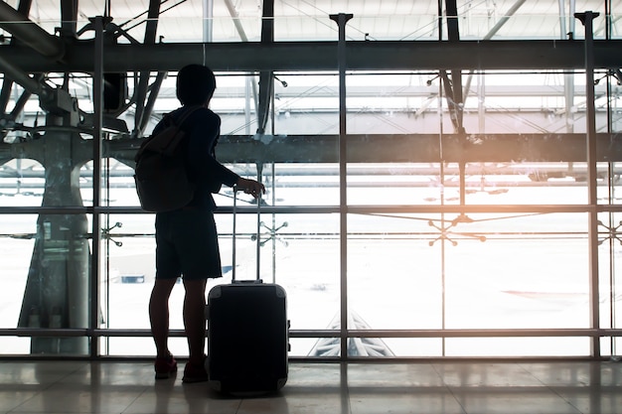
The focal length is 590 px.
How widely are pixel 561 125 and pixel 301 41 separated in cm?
150

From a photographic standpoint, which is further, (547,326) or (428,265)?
(428,265)

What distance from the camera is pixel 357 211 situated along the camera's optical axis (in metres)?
2.72

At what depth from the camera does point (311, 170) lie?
297cm

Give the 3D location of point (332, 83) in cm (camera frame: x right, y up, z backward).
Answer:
(11, 63, -303)

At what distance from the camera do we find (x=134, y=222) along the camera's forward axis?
316 centimetres

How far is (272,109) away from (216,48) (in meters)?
0.44

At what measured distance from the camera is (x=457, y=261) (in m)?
3.42

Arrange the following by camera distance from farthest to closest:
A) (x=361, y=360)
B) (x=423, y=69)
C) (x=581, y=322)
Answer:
(x=423, y=69)
(x=581, y=322)
(x=361, y=360)

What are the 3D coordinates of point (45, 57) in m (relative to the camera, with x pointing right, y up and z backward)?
(-1.48, 0.83, -3.30)

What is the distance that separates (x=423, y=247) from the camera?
3445 mm

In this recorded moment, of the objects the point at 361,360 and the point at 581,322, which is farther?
the point at 581,322

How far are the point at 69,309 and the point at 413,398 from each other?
73.2 inches

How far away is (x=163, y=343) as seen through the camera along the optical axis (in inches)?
93.5

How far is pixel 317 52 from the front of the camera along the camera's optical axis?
3.30 metres

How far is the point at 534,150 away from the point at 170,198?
1.98 m

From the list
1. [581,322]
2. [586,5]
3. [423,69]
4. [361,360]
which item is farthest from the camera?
[586,5]

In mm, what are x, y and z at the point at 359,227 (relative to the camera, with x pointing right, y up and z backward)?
(244, -105, -3006)

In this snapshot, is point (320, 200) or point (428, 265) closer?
point (320, 200)

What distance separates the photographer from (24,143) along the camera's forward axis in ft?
10.3

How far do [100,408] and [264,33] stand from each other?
7.17 ft

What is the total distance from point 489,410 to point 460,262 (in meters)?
1.55

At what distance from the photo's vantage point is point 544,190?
2934 millimetres
